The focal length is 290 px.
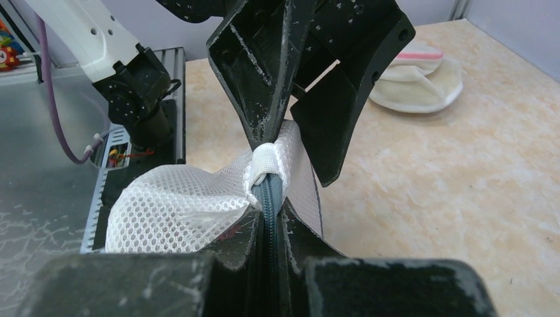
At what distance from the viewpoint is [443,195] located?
1.293ft

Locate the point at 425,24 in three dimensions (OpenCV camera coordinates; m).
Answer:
(0.391, -0.367, 0.760)

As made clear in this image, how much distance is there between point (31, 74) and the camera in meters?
0.631

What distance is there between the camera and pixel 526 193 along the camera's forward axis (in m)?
0.389

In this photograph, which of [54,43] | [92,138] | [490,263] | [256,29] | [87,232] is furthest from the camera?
[54,43]

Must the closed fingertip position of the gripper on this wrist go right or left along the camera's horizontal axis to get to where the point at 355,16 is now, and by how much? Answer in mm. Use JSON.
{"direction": "right", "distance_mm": 52}

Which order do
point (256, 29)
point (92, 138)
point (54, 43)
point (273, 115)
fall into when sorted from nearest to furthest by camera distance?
1. point (273, 115)
2. point (256, 29)
3. point (92, 138)
4. point (54, 43)

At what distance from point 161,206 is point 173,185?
0.017m

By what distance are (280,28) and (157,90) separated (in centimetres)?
29.7

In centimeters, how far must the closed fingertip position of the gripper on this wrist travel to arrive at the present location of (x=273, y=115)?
4.4

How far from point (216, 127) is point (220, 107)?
0.054 m

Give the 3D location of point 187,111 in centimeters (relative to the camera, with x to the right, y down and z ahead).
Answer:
(-17.3, -9.2, 53.5)

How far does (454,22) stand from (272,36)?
76.5 cm

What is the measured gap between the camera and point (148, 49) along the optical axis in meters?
0.381

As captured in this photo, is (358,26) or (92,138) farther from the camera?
(92,138)

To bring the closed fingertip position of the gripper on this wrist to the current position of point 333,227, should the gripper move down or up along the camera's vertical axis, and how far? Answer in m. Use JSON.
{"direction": "down", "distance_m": 0.066}

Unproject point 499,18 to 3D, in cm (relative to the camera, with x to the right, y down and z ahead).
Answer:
(50.9, -33.0, 65.4)

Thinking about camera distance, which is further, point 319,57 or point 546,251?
point 546,251

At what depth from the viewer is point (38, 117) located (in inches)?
21.00

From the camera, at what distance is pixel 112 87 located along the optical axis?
365mm

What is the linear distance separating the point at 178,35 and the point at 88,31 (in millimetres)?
375

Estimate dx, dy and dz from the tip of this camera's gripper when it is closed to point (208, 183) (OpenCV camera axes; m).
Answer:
(-0.040, -0.006, 0.027)

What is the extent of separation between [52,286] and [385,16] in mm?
208

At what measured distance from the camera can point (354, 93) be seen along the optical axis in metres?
0.181

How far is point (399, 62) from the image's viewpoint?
467 mm

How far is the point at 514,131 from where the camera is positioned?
0.466 m

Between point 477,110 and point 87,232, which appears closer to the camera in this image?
point 87,232
